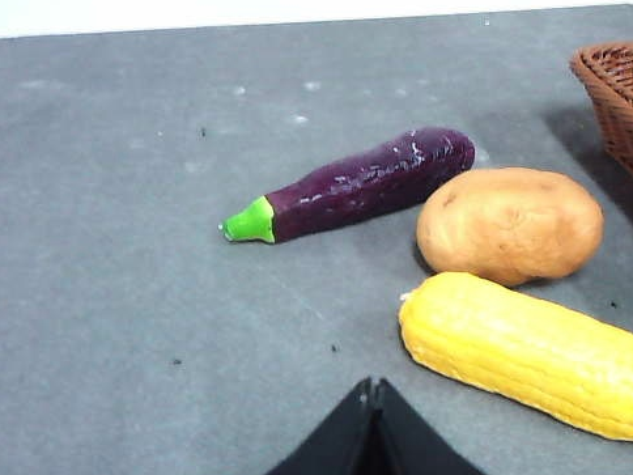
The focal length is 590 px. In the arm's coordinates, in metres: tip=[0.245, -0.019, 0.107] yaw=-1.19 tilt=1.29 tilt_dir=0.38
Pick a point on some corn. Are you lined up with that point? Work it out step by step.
Corn: pixel (563, 357)
Going straight down, the gripper lands: below the image
Offset right in the image ≈ 0.074 m
Offset up in the image ≈ 0.076 m
Image right, in the arm's axes = (cos(yaw), sin(yaw)) = (cos(-1.19), sin(-1.19)) = (0.372, -0.928)
Image up, in the arm's axes = (-sin(yaw), cos(yaw)) = (0.928, 0.372)
Move = offset right × image right + offset up × image up = 0.074 × (0.372, -0.928) + 0.076 × (0.928, 0.372) = (0.098, -0.040) m
New position = tip + move = (0.245, -0.019) + (0.098, -0.040) = (0.343, -0.059) m
Distance to move = √(0.098² + (-0.040)²) = 0.106 m
Lined up (within 0.02 m)? 0.106 ≥ 0.02, so no
